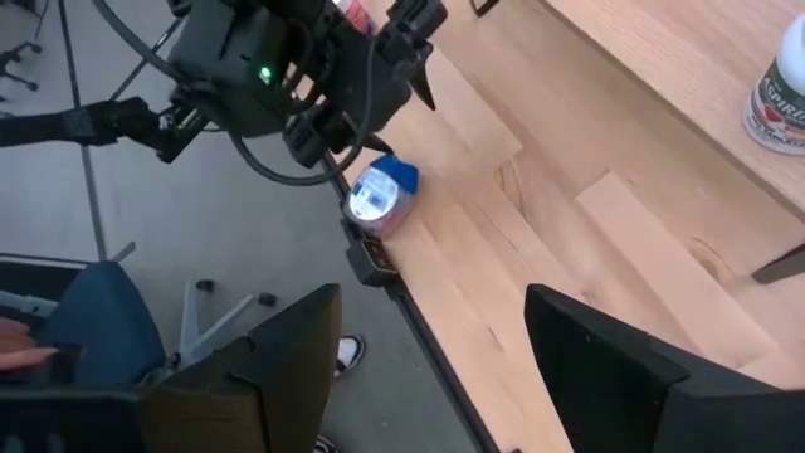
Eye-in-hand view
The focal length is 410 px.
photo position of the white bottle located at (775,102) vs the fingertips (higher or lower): higher
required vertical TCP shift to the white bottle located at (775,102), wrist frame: 1.8in up
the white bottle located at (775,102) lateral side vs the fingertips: right
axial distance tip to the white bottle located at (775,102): 4.1in
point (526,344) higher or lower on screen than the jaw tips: lower
